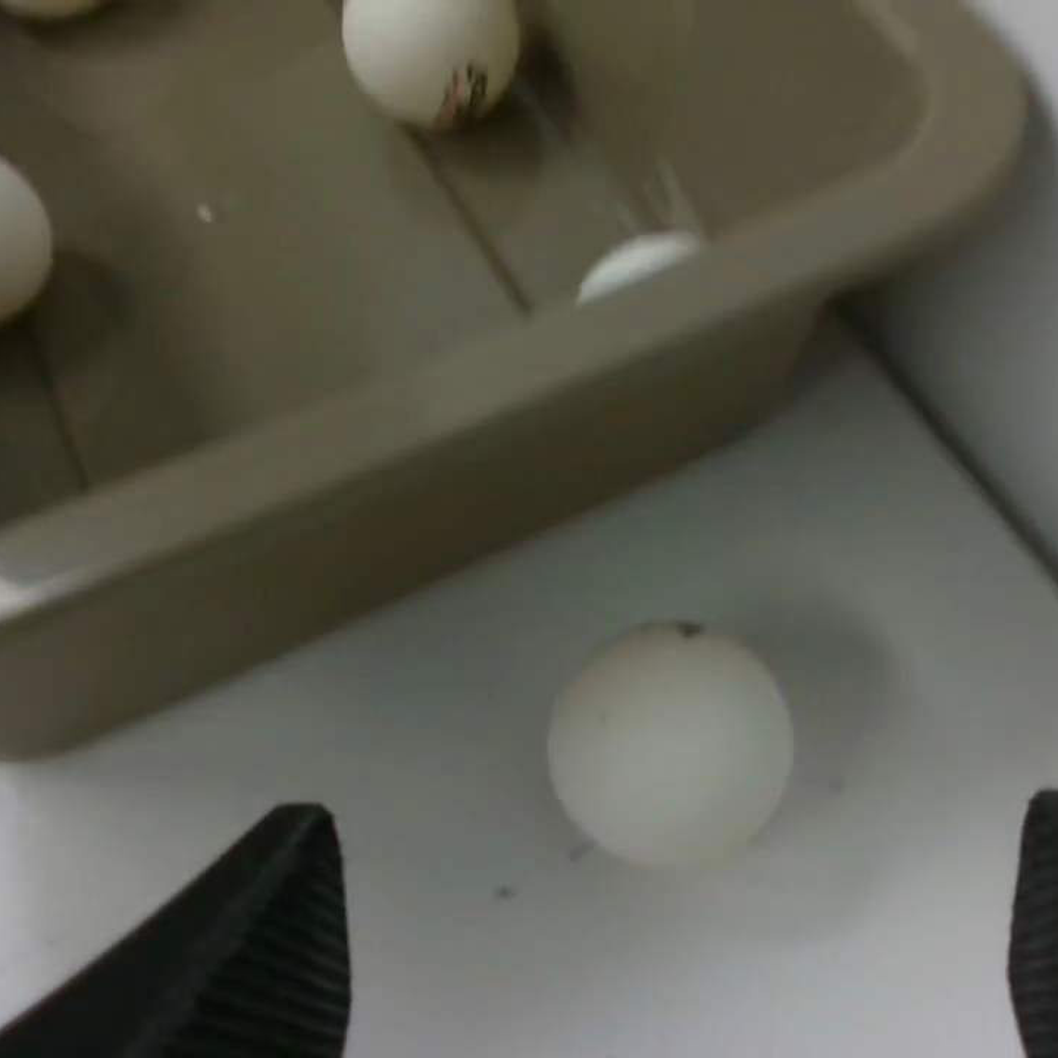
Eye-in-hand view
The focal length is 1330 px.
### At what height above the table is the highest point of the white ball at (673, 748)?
The top of the white ball at (673, 748) is 3.7 centimeters above the table.

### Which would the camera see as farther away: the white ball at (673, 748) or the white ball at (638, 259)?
Given the white ball at (673, 748) and the white ball at (638, 259), the farther one from the lens is the white ball at (638, 259).

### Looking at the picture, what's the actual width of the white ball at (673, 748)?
The real width of the white ball at (673, 748) is roughly 3.8 centimeters.

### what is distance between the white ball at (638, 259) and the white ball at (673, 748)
Between the white ball at (638, 259) and the white ball at (673, 748), the distance is 9.9 centimeters.

